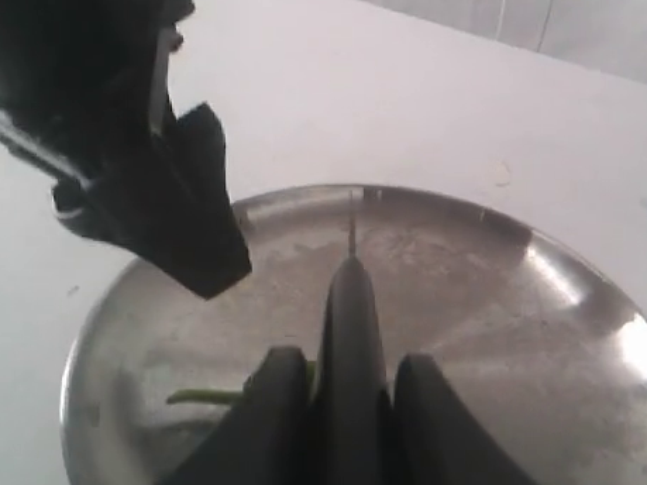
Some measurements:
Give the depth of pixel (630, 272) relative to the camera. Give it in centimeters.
about 35.4 cm
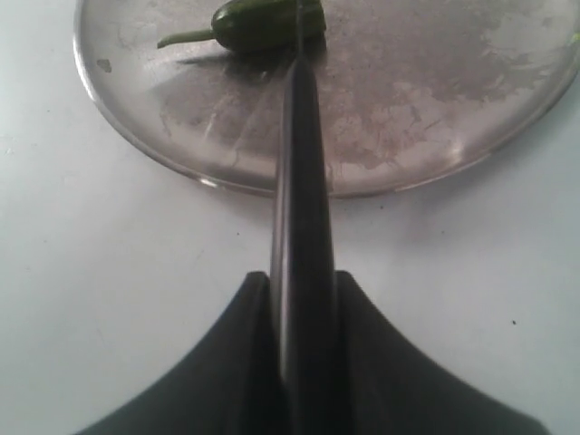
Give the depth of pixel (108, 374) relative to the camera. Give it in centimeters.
about 17.7 cm
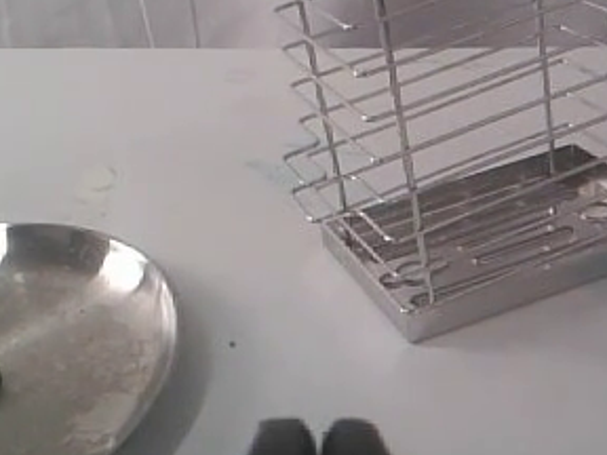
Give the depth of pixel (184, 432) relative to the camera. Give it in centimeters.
about 44.3 cm
